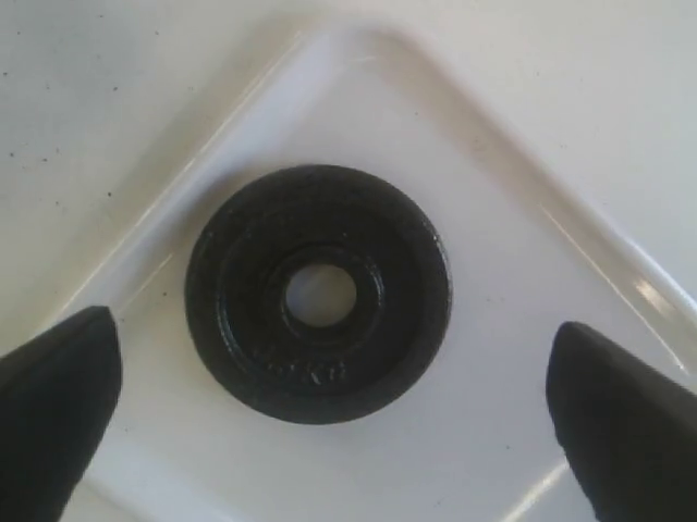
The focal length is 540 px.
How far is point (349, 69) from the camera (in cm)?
17.2
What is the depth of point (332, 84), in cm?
17.3
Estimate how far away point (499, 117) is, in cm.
17.9
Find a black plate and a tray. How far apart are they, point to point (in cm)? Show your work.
Black plate: at (317, 293), depth ~ 17.9 cm
Tray: at (490, 207), depth ~ 18.6 cm
Difference in the image plane ~ 6.6 cm
Depth difference = 18.6 - 17.9 = 0.7 cm
Straight-line distance = sqrt(difference in the image plane**2 + depth difference**2) = sqrt(6.6**2 + 0.7**2) = 6.6 cm
